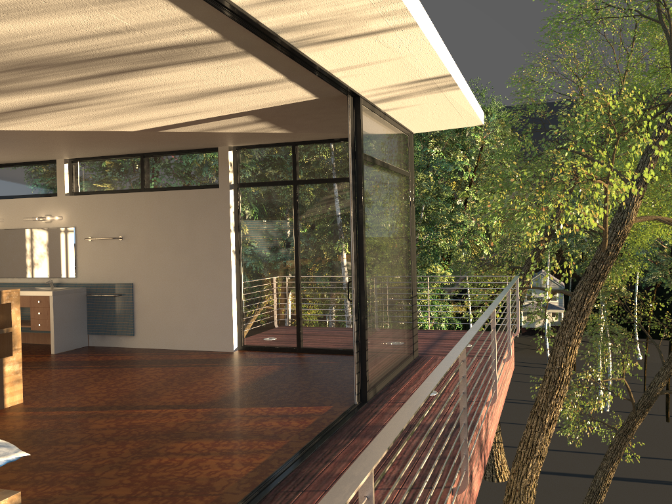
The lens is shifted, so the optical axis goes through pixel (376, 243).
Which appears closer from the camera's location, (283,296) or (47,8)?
(47,8)

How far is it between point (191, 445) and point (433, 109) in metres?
3.69

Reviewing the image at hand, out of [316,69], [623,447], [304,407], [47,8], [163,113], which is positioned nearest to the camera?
[47,8]

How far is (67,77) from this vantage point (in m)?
3.37

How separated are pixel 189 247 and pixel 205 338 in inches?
44.7

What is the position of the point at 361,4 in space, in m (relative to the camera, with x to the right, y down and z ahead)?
(-0.08, -1.28, 3.11)

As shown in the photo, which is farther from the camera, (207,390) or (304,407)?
(207,390)

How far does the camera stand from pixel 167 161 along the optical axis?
24.0 feet

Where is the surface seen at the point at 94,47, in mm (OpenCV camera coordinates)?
(-1476, -1026, 3041)

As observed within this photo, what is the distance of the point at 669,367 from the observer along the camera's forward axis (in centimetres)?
1337

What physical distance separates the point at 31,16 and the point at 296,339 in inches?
188

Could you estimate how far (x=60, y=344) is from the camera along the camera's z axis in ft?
23.5

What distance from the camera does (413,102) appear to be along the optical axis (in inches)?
208

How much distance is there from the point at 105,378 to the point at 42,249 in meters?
2.98

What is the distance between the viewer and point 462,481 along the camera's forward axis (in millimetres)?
3077

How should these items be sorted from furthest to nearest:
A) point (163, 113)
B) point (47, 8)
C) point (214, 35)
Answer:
point (163, 113)
point (214, 35)
point (47, 8)

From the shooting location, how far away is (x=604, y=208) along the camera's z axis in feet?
27.4

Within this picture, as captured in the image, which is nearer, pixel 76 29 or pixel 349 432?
pixel 76 29

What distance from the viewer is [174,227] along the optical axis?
7.19 metres

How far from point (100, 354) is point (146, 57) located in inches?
193

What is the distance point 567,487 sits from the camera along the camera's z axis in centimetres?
2586

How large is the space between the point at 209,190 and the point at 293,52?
12.7ft

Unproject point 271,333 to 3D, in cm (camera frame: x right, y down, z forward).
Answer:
(-126, 108, 695)
